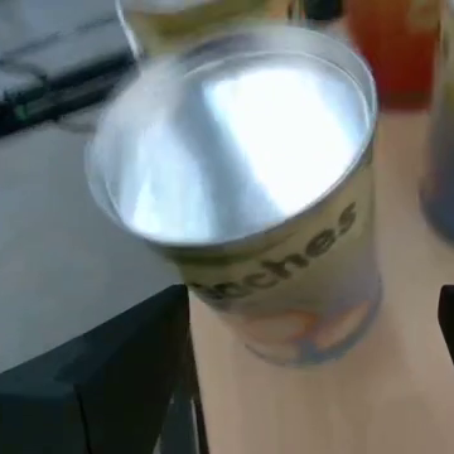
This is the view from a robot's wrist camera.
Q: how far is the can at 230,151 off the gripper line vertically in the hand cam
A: 0.039 m up relative to the gripper axis.
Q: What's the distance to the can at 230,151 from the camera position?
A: It's about 0.093 m away.
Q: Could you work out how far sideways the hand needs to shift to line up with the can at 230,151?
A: It comes to 0.023 m to the left.
